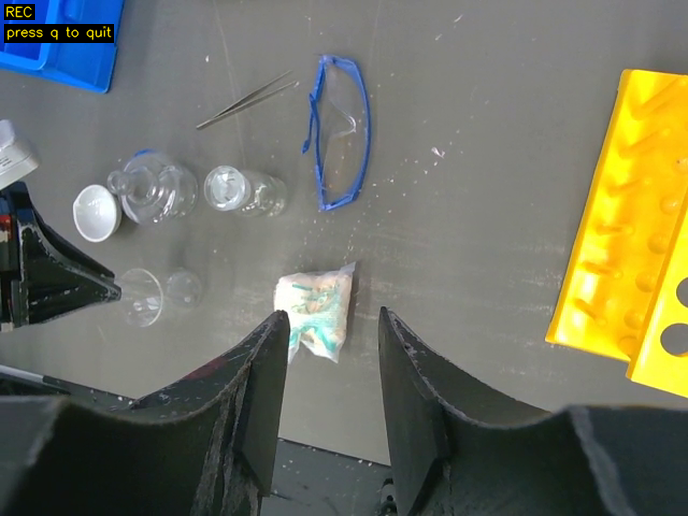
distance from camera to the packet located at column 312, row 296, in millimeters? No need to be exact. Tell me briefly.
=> Approximately 407 mm.
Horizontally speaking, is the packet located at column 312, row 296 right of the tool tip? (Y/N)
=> N
